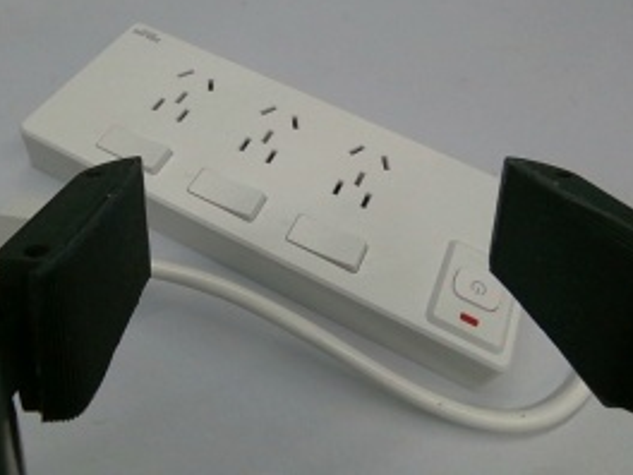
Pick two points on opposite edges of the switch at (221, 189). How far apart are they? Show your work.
Real size ≈ 2.8 cm
Edges: (197, 177), (257, 207)
Size in pixels = √((257 - 197)² + (207 - 177)²) = 67 px
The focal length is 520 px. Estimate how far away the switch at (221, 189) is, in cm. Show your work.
Distance = focal length · real size / size in pixels = 520 · 2.8 / 67 = 21.7 cm
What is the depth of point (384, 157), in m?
0.232
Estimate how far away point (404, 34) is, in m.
0.328
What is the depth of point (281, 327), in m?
0.186
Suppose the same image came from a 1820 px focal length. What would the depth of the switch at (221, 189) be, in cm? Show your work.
Distance = focal length · real size / size in pixels = 1820 · 2.8 / 67 = 76.1 cm
